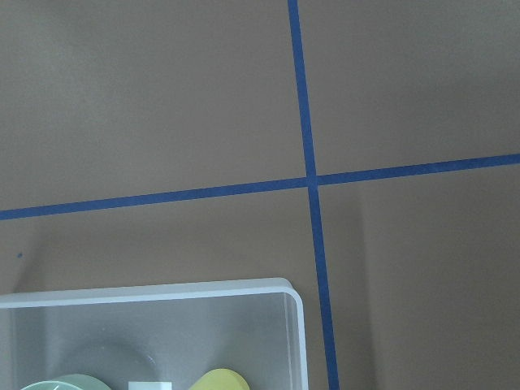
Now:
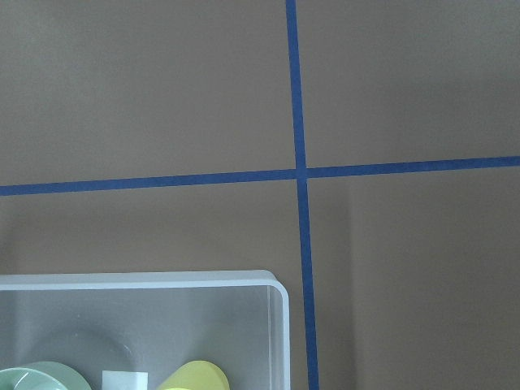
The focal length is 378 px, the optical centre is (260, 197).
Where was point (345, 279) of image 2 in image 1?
[361, 284]
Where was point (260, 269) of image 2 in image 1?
[275, 277]
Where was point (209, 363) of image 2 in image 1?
[230, 371]
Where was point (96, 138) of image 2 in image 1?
[112, 157]
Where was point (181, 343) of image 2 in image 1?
[203, 352]
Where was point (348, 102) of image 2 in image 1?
[354, 109]
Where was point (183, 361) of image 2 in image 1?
[205, 370]
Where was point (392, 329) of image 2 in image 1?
[410, 332]
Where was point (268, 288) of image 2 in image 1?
[284, 295]
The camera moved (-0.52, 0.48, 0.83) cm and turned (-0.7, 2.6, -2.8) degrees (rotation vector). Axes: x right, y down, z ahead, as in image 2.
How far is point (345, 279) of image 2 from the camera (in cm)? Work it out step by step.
In image 1: (361, 284)
Lens distortion: small
Corrected for the turn = (361, 284) rotated by (0.7, -2.6, 2.8) degrees = (338, 283)
Shift in x = 338 - 345 = -7 px, too small to triangulate
Estimated depth ~ 36.5 cm
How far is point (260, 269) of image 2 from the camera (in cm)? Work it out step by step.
In image 1: (275, 277)
Lens distortion: small
Corrected for the turn = (275, 277) rotated by (0.7, -2.6, 2.8) degrees = (254, 272)
Shift in x = 254 - 260 = -6 px, too small to triangulate
Estimated depth ~ 36.9 cm
